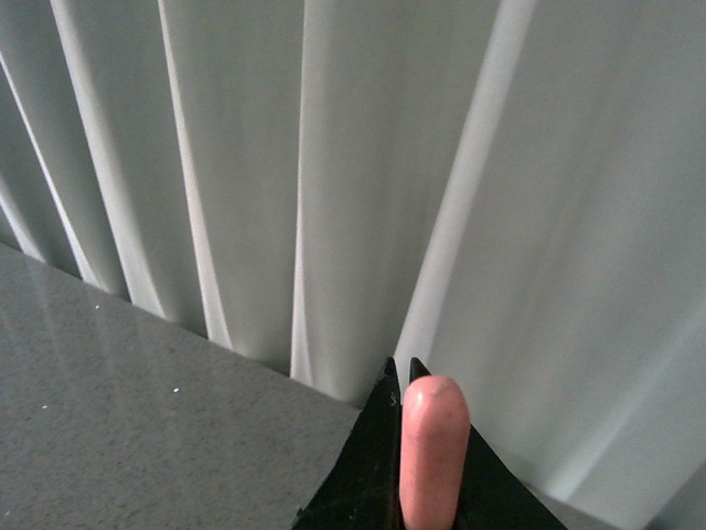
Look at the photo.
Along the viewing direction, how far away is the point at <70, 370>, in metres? 0.55 m
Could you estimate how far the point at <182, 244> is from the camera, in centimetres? 56 cm
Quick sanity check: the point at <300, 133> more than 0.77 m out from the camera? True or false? False
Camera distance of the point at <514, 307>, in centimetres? 38 cm
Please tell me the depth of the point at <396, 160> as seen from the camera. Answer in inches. 15 in
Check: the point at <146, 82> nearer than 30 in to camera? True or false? True
